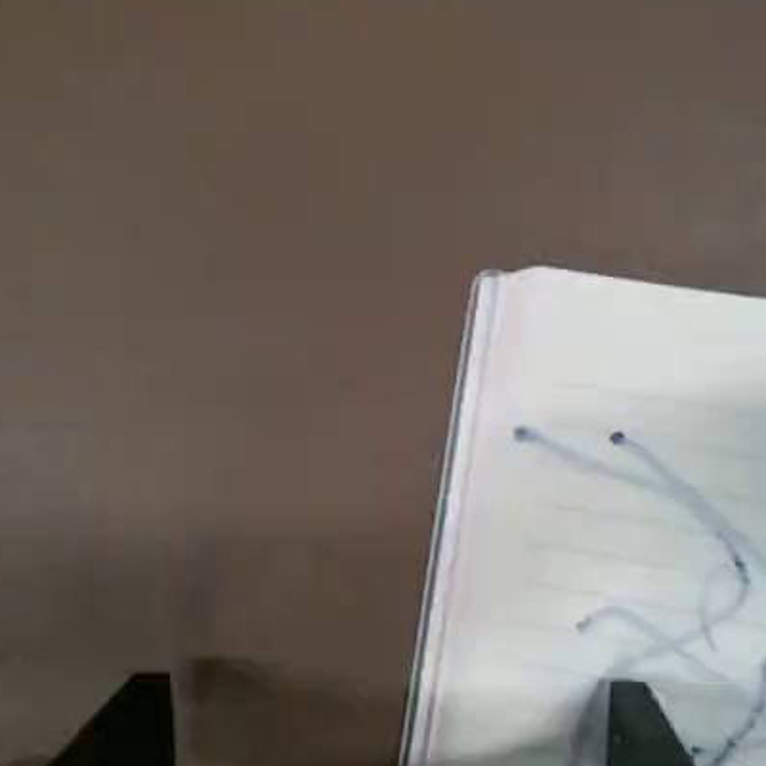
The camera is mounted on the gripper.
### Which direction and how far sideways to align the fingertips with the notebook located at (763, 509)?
Right: 72mm.

